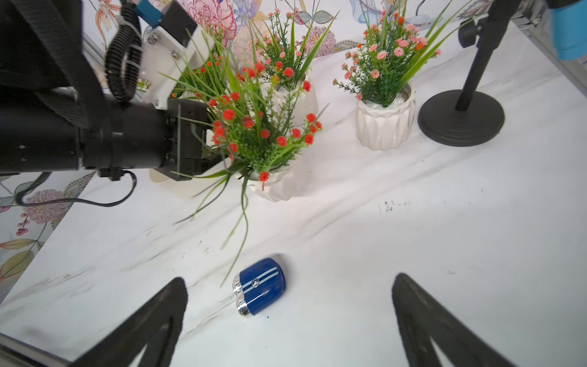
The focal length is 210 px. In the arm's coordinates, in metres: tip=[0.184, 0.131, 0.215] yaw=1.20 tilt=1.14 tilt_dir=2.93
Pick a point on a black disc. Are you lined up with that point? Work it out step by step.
Black disc: pixel (453, 127)
Where the gripper would land if lowered straight down: (341, 324)
Offset right in the image ≈ 0.213 m
Offset up in the image ≈ 0.237 m
Image right, in the arm's axes = (cos(yaw), sin(yaw)) = (cos(1.20), sin(1.20)) = (0.362, 0.932)
Image up, in the arm's axes = (-sin(yaw), cos(yaw)) = (-0.932, 0.362)
Move = offset right * image right + offset up * image up = 0.213 * (0.362, 0.932) + 0.237 * (-0.932, 0.362) = (-0.144, 0.284) m
New position = tip + move = (0.184, 0.131) + (-0.144, 0.284) = (0.040, 0.415) m
Distance to move = sqrt((-0.144)^2 + 0.284^2) = 0.318 m
Lined up (within 0.02 m)? 0.318 >= 0.02, so no
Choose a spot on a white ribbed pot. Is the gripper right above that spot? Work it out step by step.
White ribbed pot: pixel (384, 125)
Where the gripper would land if lowered straight down: (341, 324)
Offset right in the image ≈ 0.109 m
Offset up in the image ≈ 0.236 m
Image right, in the arm's axes = (cos(yaw), sin(yaw)) = (cos(1.20), sin(1.20)) = (0.362, 0.932)
Image up, in the arm's axes = (-sin(yaw), cos(yaw)) = (-0.932, 0.362)
Move = offset right * image right + offset up * image up = 0.109 * (0.362, 0.932) + 0.236 * (-0.932, 0.362) = (-0.180, 0.187) m
New position = tip + move = (0.184, 0.131) + (-0.180, 0.187) = (0.004, 0.318) m
Distance to move = sqrt((-0.180)^2 + 0.187^2) = 0.260 m
Lined up (within 0.02 m)? 0.260 >= 0.02, so no
